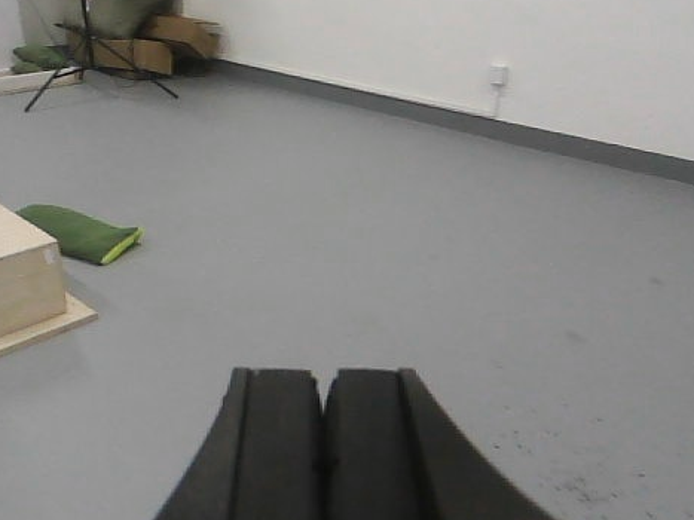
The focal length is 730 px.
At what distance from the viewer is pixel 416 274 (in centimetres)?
219.9

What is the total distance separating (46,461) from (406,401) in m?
1.484

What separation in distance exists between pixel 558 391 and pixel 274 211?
50.25 inches

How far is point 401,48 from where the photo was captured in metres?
3.773

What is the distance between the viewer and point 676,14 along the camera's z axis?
284.4 centimetres

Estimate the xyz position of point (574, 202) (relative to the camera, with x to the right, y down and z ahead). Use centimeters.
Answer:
(84.4, -21.4, 277.9)

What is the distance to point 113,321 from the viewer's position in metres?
1.918

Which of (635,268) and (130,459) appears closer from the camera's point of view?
(130,459)

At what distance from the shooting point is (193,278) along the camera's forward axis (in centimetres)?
214.6

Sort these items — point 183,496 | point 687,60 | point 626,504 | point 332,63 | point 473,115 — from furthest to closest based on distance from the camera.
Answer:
1. point 332,63
2. point 473,115
3. point 687,60
4. point 626,504
5. point 183,496

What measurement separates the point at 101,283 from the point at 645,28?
2273mm

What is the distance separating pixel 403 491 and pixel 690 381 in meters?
1.823

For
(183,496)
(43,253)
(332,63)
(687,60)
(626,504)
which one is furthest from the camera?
(332,63)

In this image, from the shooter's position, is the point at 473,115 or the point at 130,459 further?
the point at 473,115

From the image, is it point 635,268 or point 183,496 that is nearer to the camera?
point 183,496

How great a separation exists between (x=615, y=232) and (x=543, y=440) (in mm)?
1201

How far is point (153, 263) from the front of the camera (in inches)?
87.92

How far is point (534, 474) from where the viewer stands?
1440 mm

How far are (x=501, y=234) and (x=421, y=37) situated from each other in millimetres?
1575

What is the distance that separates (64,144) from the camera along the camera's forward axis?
335.4cm

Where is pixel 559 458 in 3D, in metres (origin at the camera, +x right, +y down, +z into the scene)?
(0.414, 0.387, 1.487)

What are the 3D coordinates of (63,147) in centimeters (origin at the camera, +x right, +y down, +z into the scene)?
(-128.2, -50.8, 330.6)

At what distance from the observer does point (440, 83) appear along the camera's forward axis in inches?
144.69
